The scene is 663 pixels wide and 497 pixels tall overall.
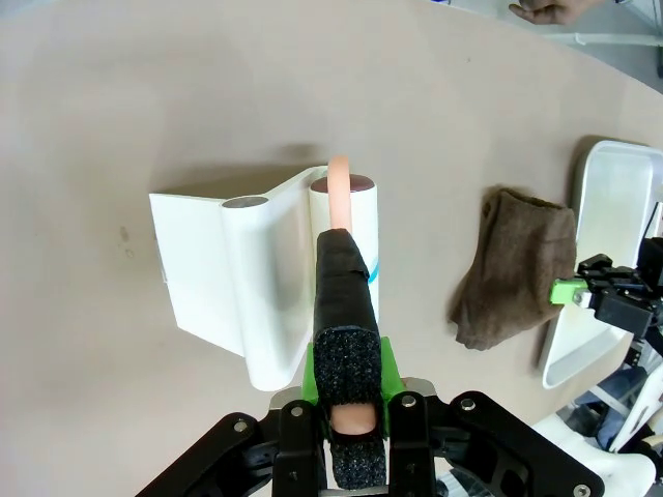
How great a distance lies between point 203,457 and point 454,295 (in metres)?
0.33

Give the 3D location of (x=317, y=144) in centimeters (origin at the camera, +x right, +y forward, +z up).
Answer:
(-1.6, 26.2, 9.0)

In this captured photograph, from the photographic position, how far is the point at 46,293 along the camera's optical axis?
21.9 cm

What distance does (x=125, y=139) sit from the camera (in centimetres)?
20.9

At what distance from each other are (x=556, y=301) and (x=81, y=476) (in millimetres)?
510

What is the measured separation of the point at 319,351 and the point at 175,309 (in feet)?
0.63

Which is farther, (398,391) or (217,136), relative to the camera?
(217,136)

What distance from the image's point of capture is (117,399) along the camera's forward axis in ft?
0.89

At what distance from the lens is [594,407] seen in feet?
7.06

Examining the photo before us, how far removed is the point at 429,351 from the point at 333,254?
0.896 ft

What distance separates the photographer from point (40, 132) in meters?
0.18

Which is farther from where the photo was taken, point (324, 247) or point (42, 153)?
point (42, 153)

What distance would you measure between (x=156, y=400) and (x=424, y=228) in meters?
0.28

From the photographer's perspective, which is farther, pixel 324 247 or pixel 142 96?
pixel 142 96

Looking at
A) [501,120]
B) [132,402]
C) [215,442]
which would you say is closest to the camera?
[215,442]

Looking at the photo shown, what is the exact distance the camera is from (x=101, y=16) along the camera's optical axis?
0.553 feet

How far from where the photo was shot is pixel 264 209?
0.558ft

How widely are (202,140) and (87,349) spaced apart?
0.19 metres

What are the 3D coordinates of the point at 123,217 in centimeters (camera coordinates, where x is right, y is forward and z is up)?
(-14.8, 22.7, 3.4)

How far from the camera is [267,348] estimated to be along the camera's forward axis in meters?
0.20

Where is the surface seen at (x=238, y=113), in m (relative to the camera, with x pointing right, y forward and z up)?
(-0.068, 0.233, 0.105)

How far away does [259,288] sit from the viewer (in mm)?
184

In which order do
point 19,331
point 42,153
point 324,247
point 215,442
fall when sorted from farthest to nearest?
point 19,331
point 42,153
point 324,247
point 215,442
